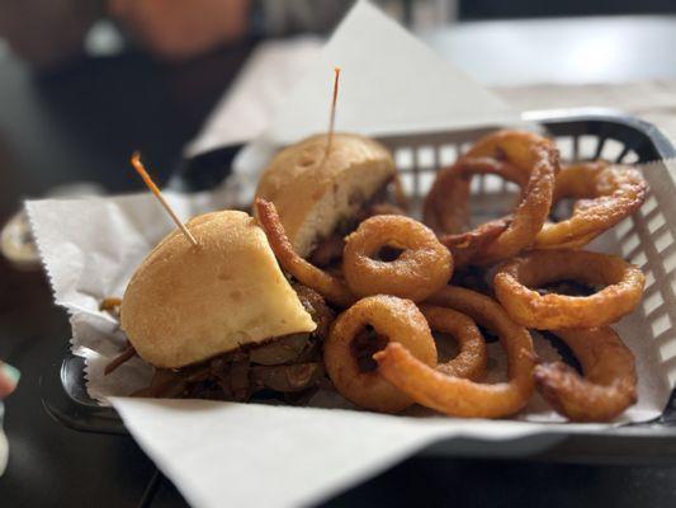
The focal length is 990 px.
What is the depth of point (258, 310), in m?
0.52
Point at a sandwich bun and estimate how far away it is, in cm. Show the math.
Position in the image: (209, 295)
Edge pixels: (121, 323), (280, 269)
Apparent size = sqrt((280 - 121)^2 + (323 - 269)^2) = 168 px
True size ≈ 8.9 cm
Distance = focal length * true size / apparent size = 990 * 8.9 / 168 = 52.4 cm
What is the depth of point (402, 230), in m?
0.57
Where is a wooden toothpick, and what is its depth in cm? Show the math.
Position in the image: (160, 196)
Edge pixels: (132, 154), (195, 245)
Apparent size = sqrt((195 - 132)^2 + (245 - 154)^2) = 111 px
True size ≈ 5.6 cm
Distance = focal length * true size / apparent size = 990 * 5.6 / 111 = 49.9 cm
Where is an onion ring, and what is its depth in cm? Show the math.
Position in the image: (461, 387)
Edge pixels: (382, 376), (534, 354)
Apparent size = sqrt((534 - 382)^2 + (376 - 354)^2) = 154 px
True size ≈ 7.6 cm
Distance = focal length * true size / apparent size = 990 * 7.6 / 154 = 48.9 cm
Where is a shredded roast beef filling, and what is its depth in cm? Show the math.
Position in the image: (254, 365)
Edge pixels: (137, 395), (325, 337)
Apparent size = sqrt((325 - 137)^2 + (395 - 337)^2) = 197 px
True size ≈ 10.8 cm
Distance = focal length * true size / apparent size = 990 * 10.8 / 197 = 54.3 cm
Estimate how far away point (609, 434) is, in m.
0.46
